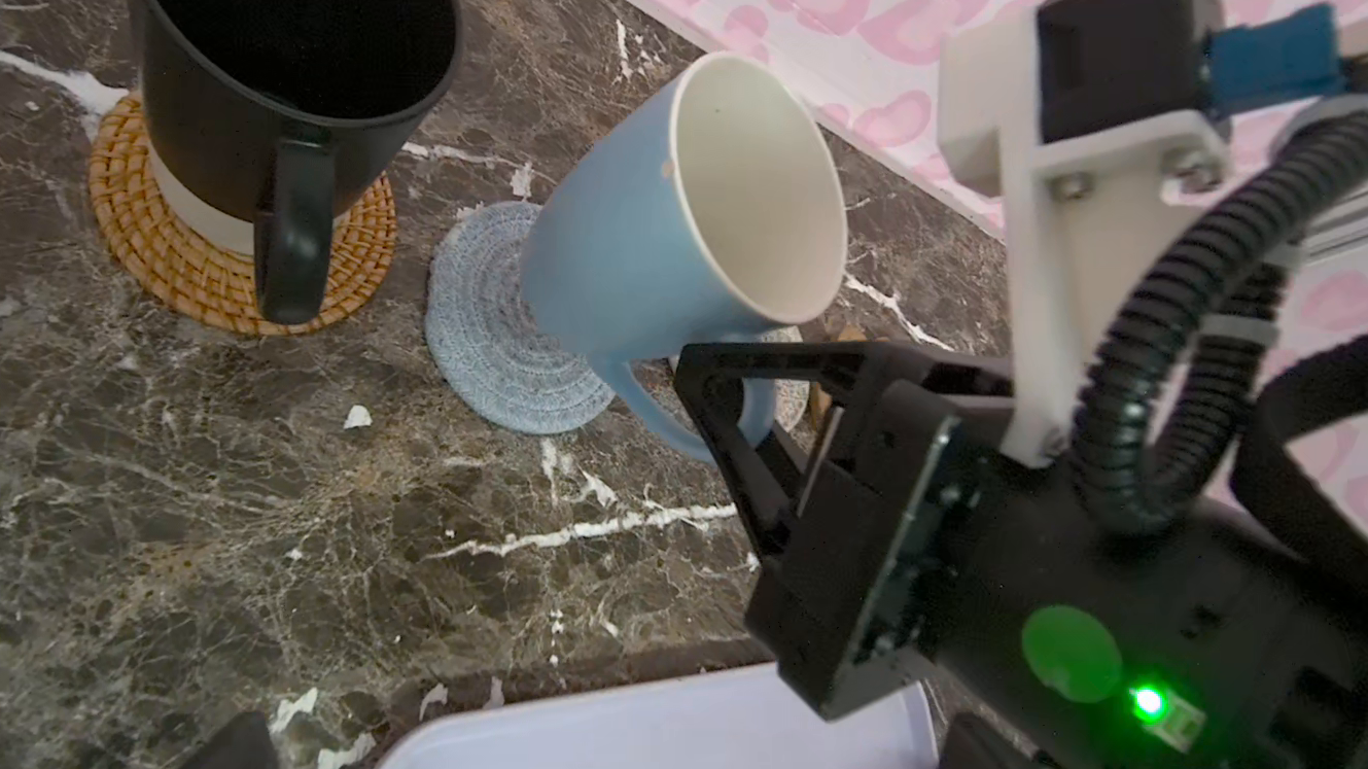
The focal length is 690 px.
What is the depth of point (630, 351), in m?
0.239
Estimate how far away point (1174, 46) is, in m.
0.125
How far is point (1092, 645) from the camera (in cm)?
11.9
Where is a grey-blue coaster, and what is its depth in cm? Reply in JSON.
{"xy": [493, 365], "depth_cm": 30.1}
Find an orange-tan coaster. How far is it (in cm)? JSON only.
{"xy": [151, 252], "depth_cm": 24.1}
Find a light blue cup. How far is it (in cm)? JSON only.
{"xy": [632, 234], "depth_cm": 20.7}
